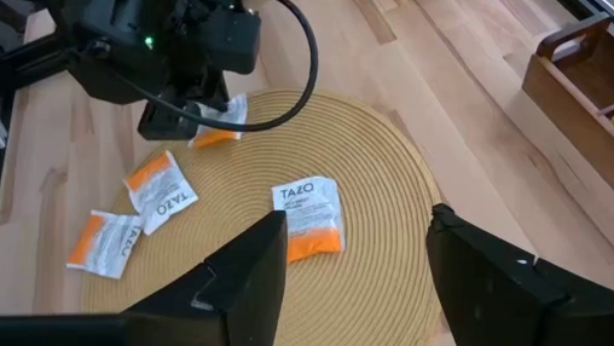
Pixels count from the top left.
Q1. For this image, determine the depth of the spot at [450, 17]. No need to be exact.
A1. 0.46 m.

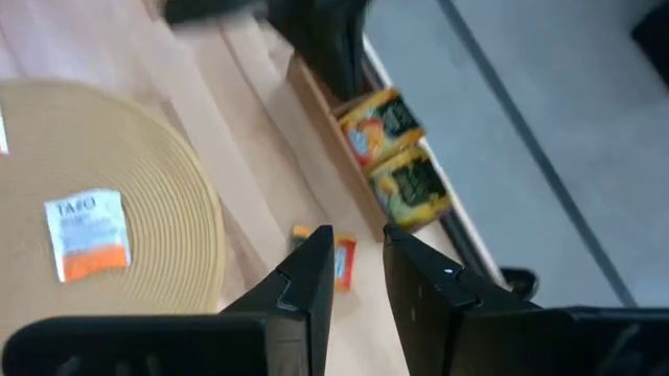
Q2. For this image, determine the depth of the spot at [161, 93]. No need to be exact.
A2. 0.39 m.

